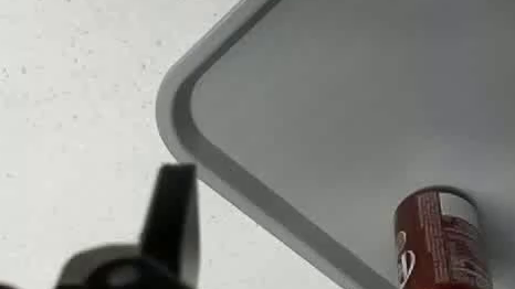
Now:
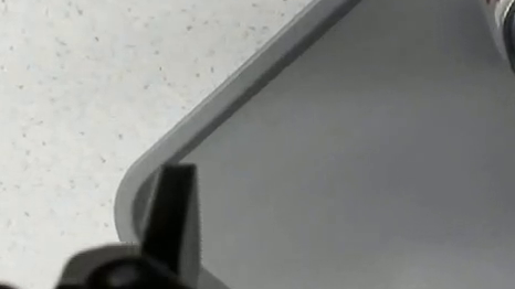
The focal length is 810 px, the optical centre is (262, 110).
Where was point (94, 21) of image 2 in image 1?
out of view
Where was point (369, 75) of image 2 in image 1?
out of view
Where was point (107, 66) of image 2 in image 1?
out of view
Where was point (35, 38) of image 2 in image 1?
out of view
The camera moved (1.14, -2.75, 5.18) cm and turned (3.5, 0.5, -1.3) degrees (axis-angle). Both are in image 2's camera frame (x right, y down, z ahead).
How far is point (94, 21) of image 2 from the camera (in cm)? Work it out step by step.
In image 1: out of view, so can't triangulate
Estimated depth ≈ 42.9 cm
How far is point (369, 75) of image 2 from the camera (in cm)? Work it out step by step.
In image 1: out of view, so can't triangulate
Estimated depth ≈ 42.6 cm
